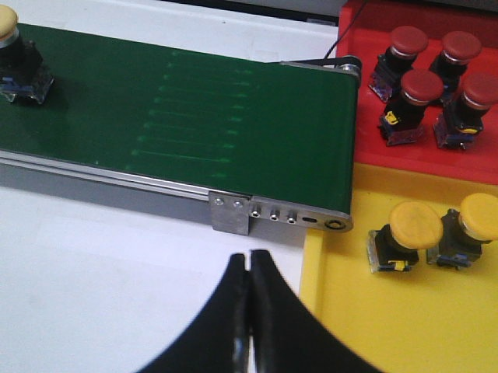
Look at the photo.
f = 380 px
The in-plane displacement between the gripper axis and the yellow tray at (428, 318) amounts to 14 cm to the right and 15 cm down.
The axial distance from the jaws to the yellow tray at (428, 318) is 16 cm.
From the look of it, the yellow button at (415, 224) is 28 cm from the camera.
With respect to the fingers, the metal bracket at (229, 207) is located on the left.
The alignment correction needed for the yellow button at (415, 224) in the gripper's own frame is 12 cm to the right and 6 cm down.
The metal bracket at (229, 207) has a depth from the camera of 31 cm.
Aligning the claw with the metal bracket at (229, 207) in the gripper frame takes 2 cm to the left and 6 cm down.
